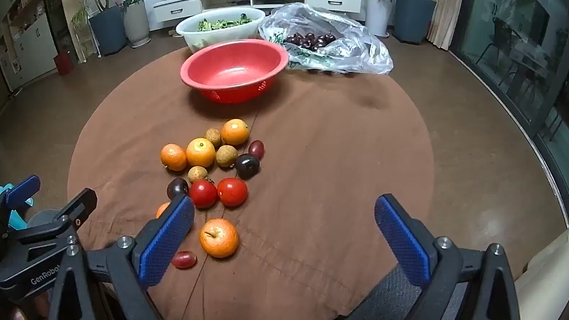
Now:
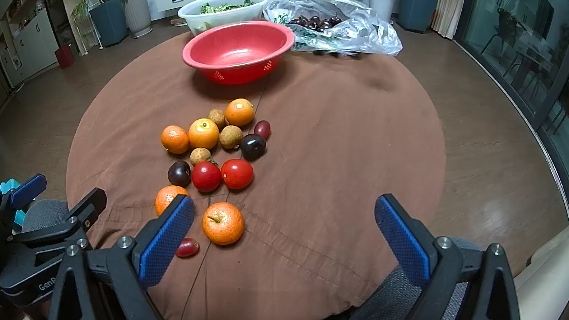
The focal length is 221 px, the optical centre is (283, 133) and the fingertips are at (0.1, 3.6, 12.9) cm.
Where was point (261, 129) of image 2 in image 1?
[255, 148]
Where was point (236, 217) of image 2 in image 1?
[231, 233]
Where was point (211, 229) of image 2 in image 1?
[208, 243]
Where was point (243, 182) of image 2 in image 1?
[238, 199]
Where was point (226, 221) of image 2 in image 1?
[222, 236]
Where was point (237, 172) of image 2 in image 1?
[232, 190]
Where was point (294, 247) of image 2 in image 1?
[285, 261]
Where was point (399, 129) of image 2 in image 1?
[389, 147]
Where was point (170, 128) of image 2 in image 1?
[169, 146]
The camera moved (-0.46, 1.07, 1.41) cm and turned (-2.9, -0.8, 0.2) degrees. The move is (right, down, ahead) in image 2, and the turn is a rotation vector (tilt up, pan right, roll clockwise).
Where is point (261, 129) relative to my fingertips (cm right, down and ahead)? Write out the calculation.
Match in image 1: (255, 148)
Lens distortion: small
With the camera's turn undone = (255, 148) rotated by (2.9, 0.8, -0.2) degrees = (258, 137)
Shift in y = 137 - 129 = 8 px, too small to triangulate
Estimated depth ≈ 26.4 cm
Right of the camera = (x - centre x) · depth / focal length = (261 - 283) · 26.4 / 221 = -2.6 cm
Down from the camera = (y - centre y) · depth / focal length = (129 - 133) · 26.4 / 221 = -0.5 cm
From the fingertips = (right, down, depth) - fingertips = (-2.6, -0.5, 26.4) - (0.1, 3.6, 12.9) = (-2.7, -4.1, 13.5) cm
Between the fingers? no
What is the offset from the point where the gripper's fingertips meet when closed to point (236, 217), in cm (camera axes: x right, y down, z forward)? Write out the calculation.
Match in image 1: (231, 233)
Lens distortion: small
With the camera's turn undone = (231, 233) rotated by (2.9, 0.8, -0.2) degrees = (236, 220)
Shift in y = 220 - 217 = 3 px, too small to triangulate
Estimated depth ≈ 17.8 cm
Right of the camera ≈ -4.1 cm
Down from the camera ≈ 7.3 cm
From the fingertips = (right, down, depth) - fingertips = (-4.1, 7.3, 17.8) - (0.1, 3.6, 12.9) = (-4.2, 3.7, 4.9) cm
Between the fingers? no
